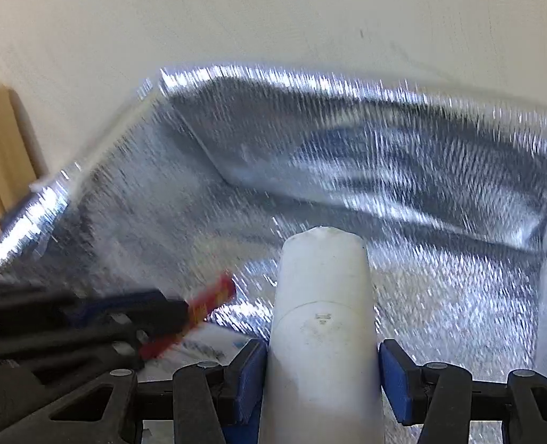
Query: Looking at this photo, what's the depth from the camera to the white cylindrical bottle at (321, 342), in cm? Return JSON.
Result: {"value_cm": 11.9}
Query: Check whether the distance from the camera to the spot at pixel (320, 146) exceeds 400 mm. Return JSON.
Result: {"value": false}
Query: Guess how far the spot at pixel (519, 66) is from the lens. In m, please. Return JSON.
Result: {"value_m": 0.195}
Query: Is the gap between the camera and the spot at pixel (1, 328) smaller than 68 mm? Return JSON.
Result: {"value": false}
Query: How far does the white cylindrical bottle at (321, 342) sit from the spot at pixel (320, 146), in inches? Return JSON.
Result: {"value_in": 5.6}
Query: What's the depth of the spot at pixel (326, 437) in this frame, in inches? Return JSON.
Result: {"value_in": 3.7}
